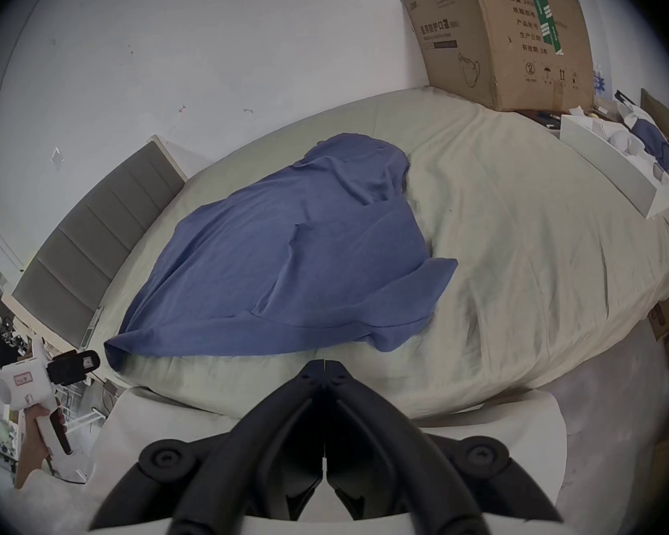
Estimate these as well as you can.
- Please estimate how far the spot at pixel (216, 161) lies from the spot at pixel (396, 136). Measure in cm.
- Approx. 110.5 centimeters.
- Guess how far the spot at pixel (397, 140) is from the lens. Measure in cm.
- Approx. 45.0 centimeters.
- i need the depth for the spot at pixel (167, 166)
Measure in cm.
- Approx. 103.3 centimeters.
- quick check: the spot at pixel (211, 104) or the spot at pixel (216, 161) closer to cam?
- The spot at pixel (211, 104).
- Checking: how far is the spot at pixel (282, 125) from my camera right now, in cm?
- Approx. 103.2 centimeters.
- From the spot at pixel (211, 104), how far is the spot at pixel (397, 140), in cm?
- Approx. 107.5 centimeters.
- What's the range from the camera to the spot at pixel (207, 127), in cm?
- Approx. 98.6 centimeters.
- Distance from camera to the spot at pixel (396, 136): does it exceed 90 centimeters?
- No.
